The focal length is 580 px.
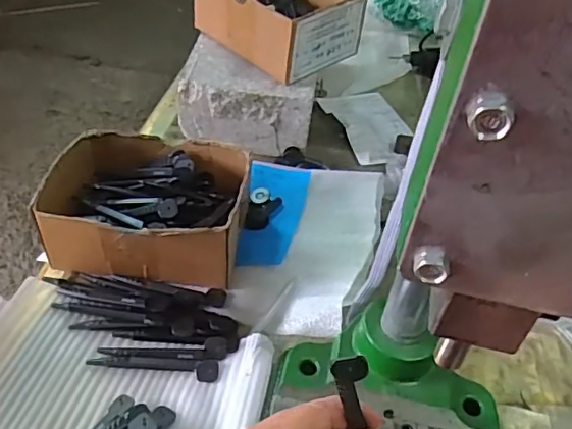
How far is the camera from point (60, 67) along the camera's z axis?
1679 millimetres

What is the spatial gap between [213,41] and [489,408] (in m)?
0.468

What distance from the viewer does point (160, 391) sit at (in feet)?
1.385

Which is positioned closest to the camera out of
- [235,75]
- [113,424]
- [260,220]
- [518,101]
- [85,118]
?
[518,101]

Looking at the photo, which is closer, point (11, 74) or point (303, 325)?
point (303, 325)

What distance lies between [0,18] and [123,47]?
45.6 cm

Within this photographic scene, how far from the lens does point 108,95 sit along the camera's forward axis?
5.316 ft

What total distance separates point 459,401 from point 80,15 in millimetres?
1930

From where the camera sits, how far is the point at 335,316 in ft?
1.516

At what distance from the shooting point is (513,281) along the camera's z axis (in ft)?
0.609

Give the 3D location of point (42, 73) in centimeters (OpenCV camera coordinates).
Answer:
(-69.3, -40.0, 164.3)

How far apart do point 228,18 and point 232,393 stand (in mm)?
396

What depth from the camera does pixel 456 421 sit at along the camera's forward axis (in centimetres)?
38.9

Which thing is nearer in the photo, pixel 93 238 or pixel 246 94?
pixel 93 238

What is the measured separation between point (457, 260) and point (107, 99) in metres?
1.561

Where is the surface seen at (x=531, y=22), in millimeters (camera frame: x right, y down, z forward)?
(56, -43, 135)

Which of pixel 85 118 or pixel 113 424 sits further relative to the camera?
pixel 85 118

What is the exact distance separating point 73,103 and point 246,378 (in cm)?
135.5

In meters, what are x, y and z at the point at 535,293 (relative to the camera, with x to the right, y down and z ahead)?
(0.079, 0.025, 0.186)

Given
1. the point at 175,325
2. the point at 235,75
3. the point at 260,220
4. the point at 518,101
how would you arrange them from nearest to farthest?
the point at 518,101 → the point at 175,325 → the point at 260,220 → the point at 235,75

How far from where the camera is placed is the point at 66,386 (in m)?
0.418

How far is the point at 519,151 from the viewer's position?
0.156 metres

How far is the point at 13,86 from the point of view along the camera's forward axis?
1.592 metres
